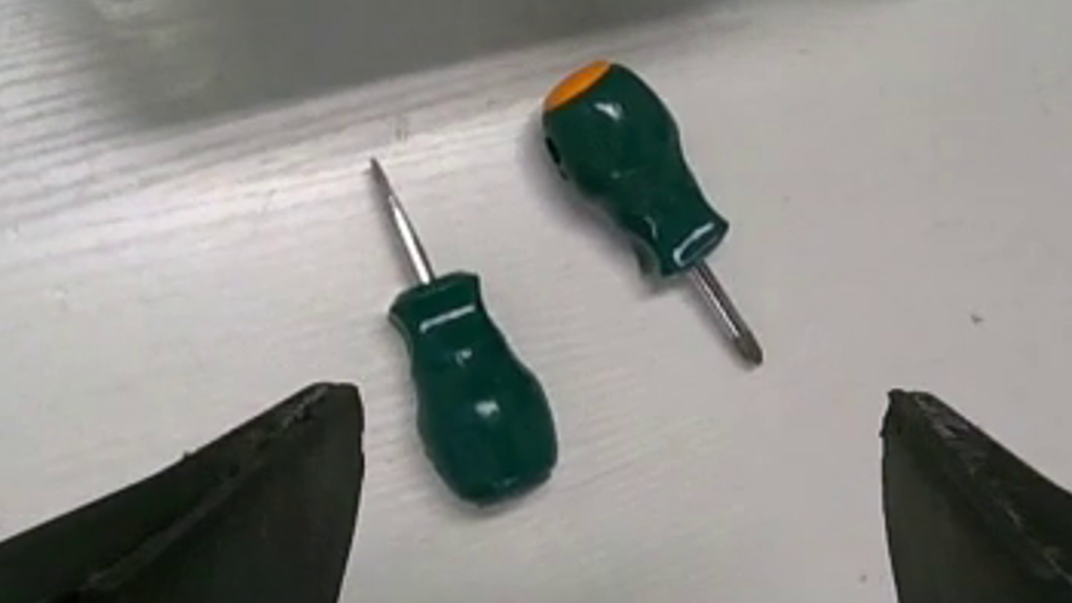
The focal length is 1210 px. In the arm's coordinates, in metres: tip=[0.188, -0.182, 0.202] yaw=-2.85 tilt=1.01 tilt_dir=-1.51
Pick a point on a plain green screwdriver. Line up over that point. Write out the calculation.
Plain green screwdriver: at (467, 399)
Going straight down, the gripper lands at: (415, 395)
Offset right in the picture ≈ 0.012 m
Offset up in the picture ≈ -0.001 m
Picture right, in the arm's axes = (cos(yaw), sin(yaw)) = (cos(-2.85), sin(-2.85)) = (-0.958, -0.287)
Picture up, in the arm's axes = (-sin(yaw), cos(yaw)) = (0.287, -0.958)
Move = offset right × picture right + offset up × picture up = 0.012 × (-0.958, -0.287) + (-0.001) × (0.287, -0.958) = (-0.012, -0.002) m
Goal = tip + move = (0.188, -0.182) + (-0.012, -0.002) = (0.176, -0.184) m
Length of the move = √((-0.012)² + (-0.002)²) = 0.012 m
Lined up already (within 0.02 m)? 0.012 < 0.02, so yes
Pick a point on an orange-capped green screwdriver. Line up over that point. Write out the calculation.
Orange-capped green screwdriver: at (632, 166)
Going straight down, the gripper lands at: (415, 395)
Offset right in the picture ≈ 0.055 m
Offset up in the picture ≈ 0.061 m
Picture right, in the arm's axes = (cos(yaw), sin(yaw)) = (cos(-2.85), sin(-2.85)) = (-0.958, -0.287)
Picture up, in the arm's axes = (-sin(yaw), cos(yaw)) = (0.287, -0.958)
Move = offset right × picture right + offset up × picture up = 0.055 × (-0.958, -0.287) + 0.061 × (0.287, -0.958) = (-0.035, -0.074) m
Goal = tip + move = (0.188, -0.182) + (-0.035, -0.074) = (0.153, -0.256) m
Length of the move = √((-0.035)² + (-0.074)²) = 0.082 m
Lined up already (within 0.02 m)? 0.082 ≥ 0.02, so no
